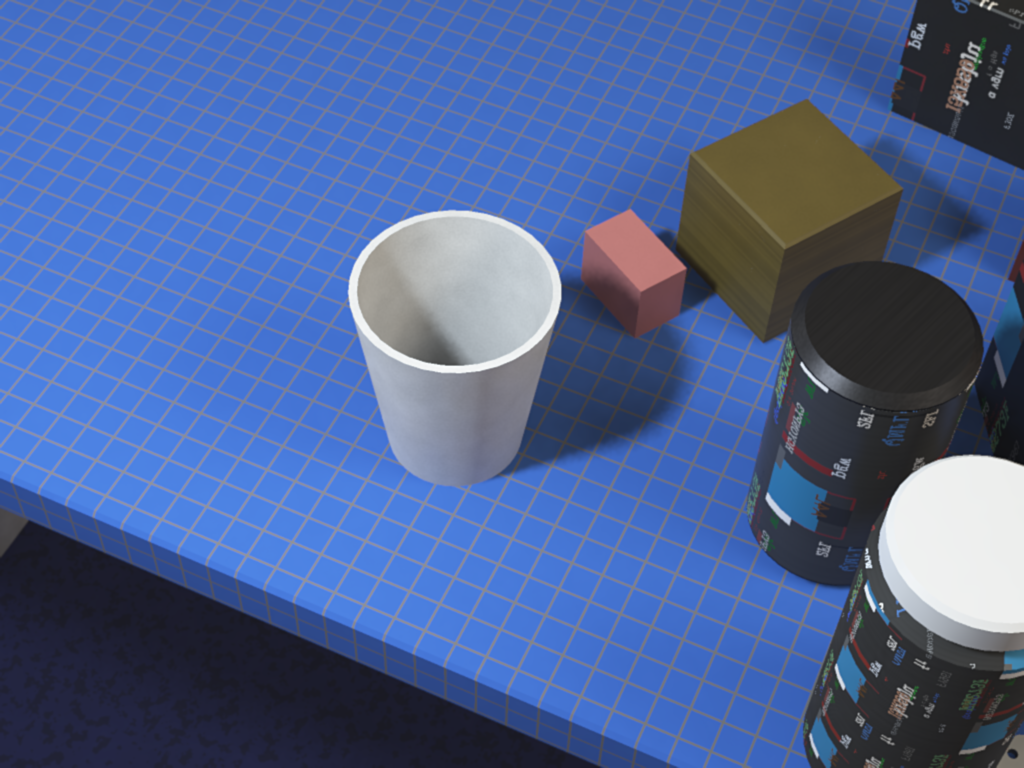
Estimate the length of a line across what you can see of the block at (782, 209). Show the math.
True size ≈ 8.6 cm
Endpoints: (706, 281), (853, 143)
Size in pixels = √((853 − 706)² + (281 − 143)²) = 202 px
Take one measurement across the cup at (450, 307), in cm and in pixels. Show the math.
True size ≈ 10.7 cm
Endpoints: (405, 467), (477, 213)
Size in pixels = √((477 − 405)² + (467 − 213)²) = 264 px
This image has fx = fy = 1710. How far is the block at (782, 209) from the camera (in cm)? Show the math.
Depth = focal length × true size / size in pixels = 1710 × 8.6 / 202 = 72.8 cm
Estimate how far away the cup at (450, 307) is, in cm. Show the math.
Depth = focal length × true size / size in pixels = 1710 × 10.7 / 264 = 69.3 cm
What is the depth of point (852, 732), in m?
0.567
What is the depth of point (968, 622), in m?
0.491
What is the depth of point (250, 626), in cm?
156.3
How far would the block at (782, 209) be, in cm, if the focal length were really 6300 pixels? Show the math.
Depth = focal length × true size / size in pixels = 6300 × 8.6 / 202 = 268.2 cm
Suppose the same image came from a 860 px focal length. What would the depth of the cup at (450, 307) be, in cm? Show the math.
Depth = focal length × true size / size in pixels = 860 × 10.7 / 264 = 34.9 cm
